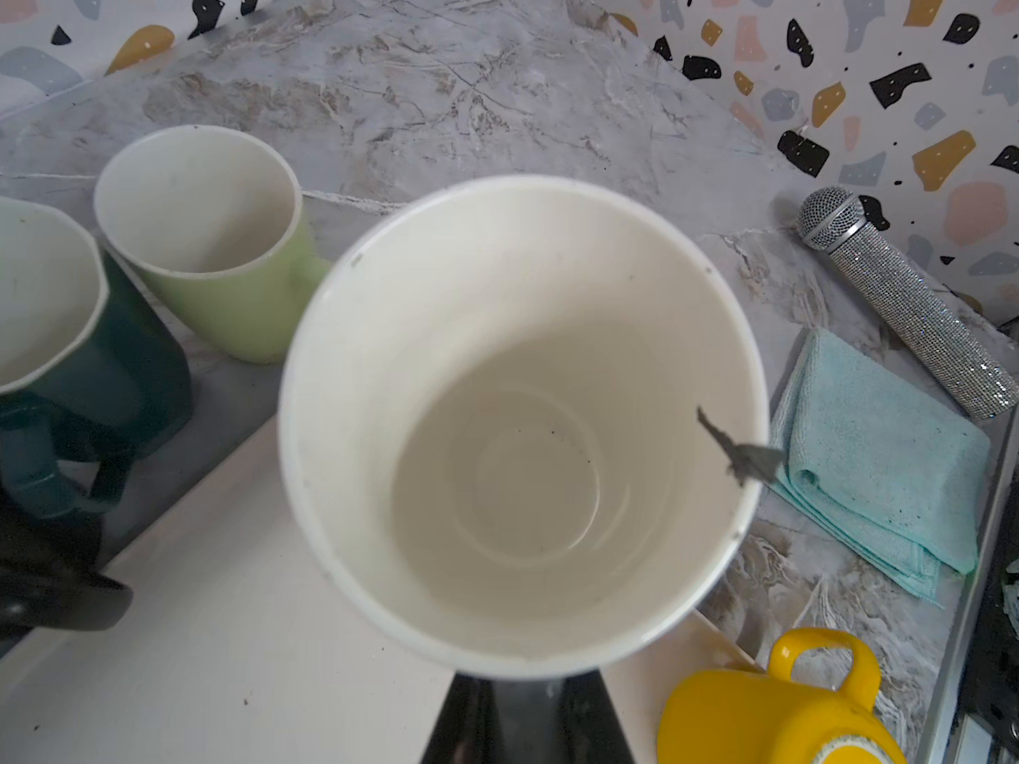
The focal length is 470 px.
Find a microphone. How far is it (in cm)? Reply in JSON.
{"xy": [911, 301], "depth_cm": 40.2}
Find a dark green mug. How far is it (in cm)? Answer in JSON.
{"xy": [17, 315], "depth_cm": 20.9}
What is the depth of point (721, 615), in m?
0.31
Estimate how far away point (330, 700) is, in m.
0.25
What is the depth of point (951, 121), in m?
0.45
